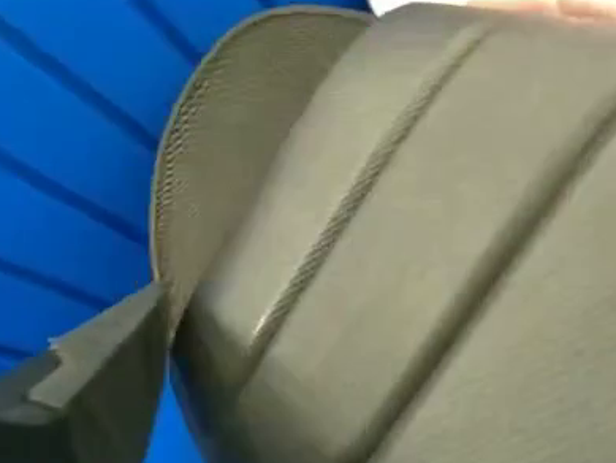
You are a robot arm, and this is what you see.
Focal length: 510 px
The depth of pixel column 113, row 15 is 14 centimetres.
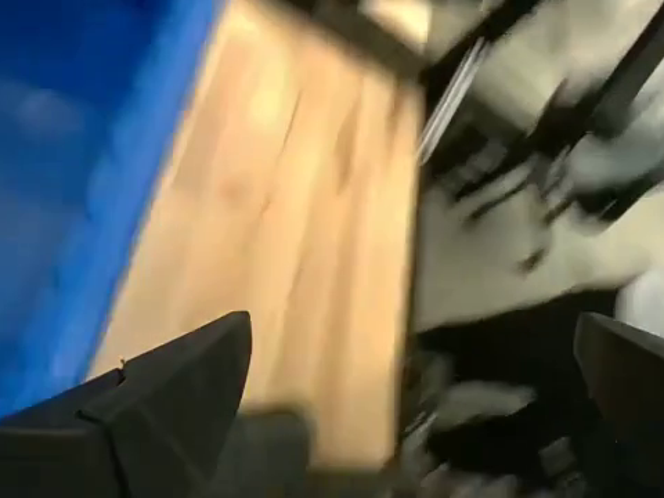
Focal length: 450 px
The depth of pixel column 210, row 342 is 9 centimetres.
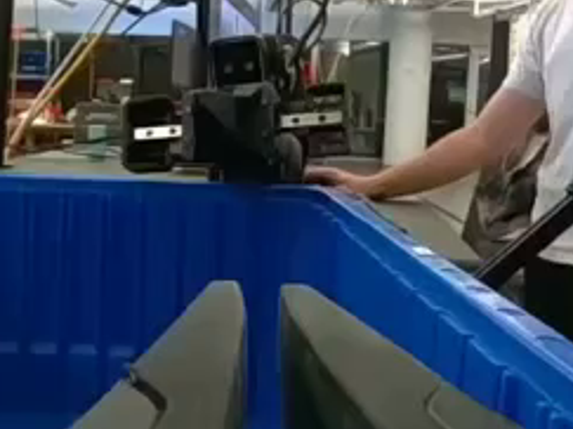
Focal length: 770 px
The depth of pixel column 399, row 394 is 7 centimetres.
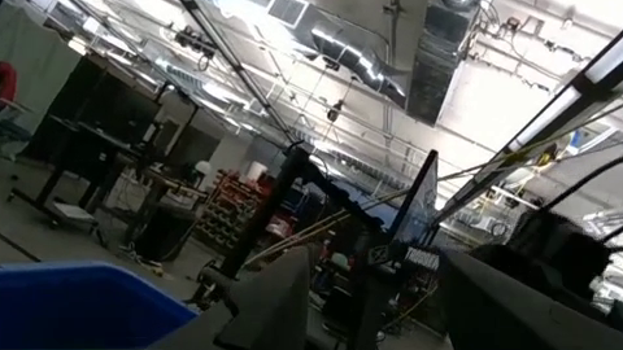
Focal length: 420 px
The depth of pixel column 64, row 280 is 47 centimetres.
